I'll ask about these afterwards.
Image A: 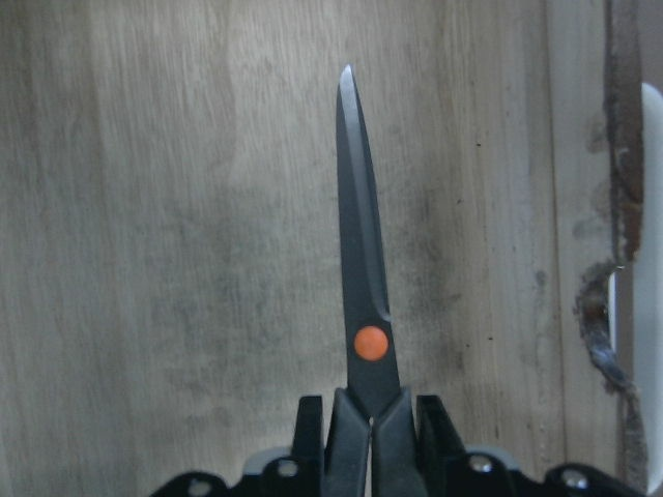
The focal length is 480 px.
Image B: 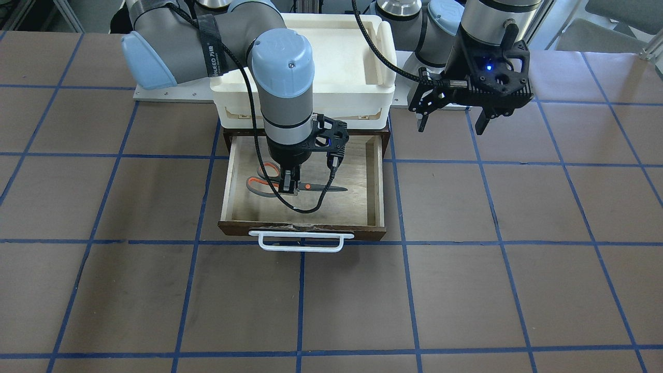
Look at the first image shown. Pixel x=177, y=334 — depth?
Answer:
19.7 centimeters
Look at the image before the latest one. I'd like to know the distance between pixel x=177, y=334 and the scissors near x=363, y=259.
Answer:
9.4 centimeters
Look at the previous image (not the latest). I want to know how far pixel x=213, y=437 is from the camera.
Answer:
20.3 centimeters
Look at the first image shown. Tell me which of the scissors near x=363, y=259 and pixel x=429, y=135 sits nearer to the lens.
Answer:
The scissors near x=363, y=259
